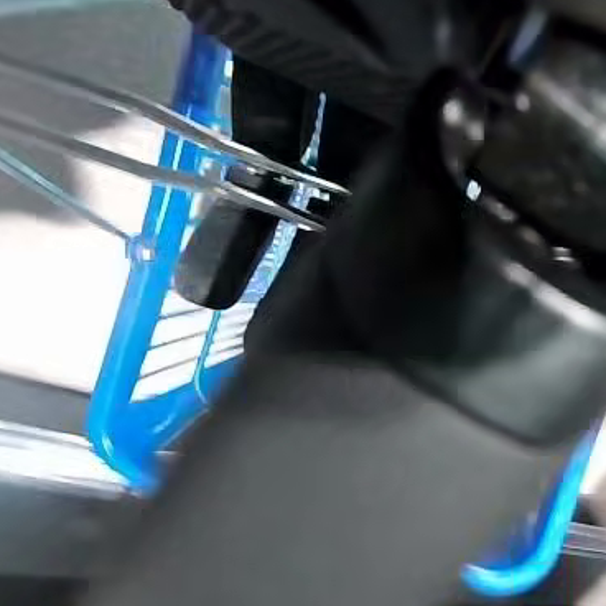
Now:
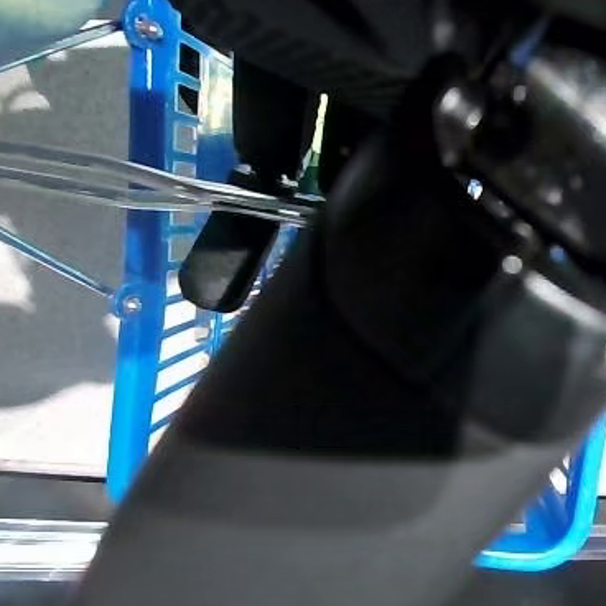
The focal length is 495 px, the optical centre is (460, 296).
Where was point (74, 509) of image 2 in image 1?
[62, 423]
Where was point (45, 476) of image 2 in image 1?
[39, 387]
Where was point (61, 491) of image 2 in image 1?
[54, 404]
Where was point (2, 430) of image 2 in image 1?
[4, 336]
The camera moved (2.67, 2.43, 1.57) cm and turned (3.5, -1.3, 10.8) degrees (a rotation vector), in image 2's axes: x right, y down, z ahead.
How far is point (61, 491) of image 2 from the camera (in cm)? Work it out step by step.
In image 1: (54, 404)
Lens distortion: small
Corrected for the turn = (54, 404) rotated by (-3.5, 1.3, -10.8) degrees = (95, 508)
Disparity in x = 95 − 61 = 34 px
Pixels from centre = 95 − 460 = -365 px
Depth = (focal length × move right − pixels from centre × move ahead) ÷ disparity = (495 × 2.67 − (-365) × 1.57) ÷ 34 = (1321.65 − (-573.05)) ÷ 34 = 1894.7 ÷ 34 = 55.7 cm
